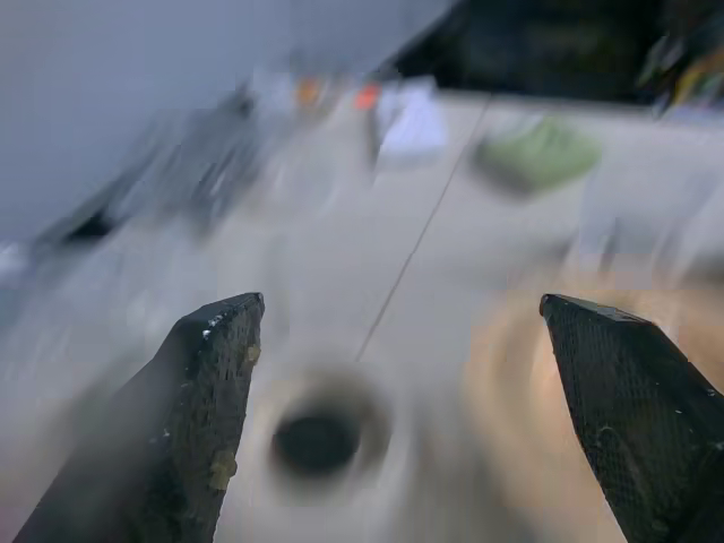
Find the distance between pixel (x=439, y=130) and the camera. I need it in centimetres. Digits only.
59.5
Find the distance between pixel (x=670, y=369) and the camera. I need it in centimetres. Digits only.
6.4
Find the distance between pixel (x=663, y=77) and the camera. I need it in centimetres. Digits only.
94.2
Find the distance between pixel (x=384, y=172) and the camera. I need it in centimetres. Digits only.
58.2
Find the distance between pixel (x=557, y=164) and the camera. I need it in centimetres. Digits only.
51.4
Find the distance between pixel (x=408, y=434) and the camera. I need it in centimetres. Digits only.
32.1
